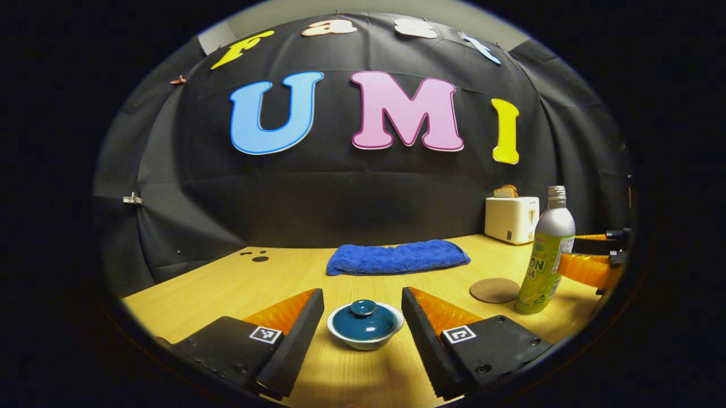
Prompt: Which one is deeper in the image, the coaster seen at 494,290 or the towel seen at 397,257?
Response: the towel

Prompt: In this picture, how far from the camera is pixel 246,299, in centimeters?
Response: 22.2 cm

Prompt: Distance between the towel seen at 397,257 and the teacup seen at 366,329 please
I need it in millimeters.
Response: 280 mm

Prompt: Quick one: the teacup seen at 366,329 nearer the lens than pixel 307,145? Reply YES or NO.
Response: YES

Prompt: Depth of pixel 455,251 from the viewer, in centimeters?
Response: 37.3 cm

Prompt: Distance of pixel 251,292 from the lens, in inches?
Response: 9.8 in

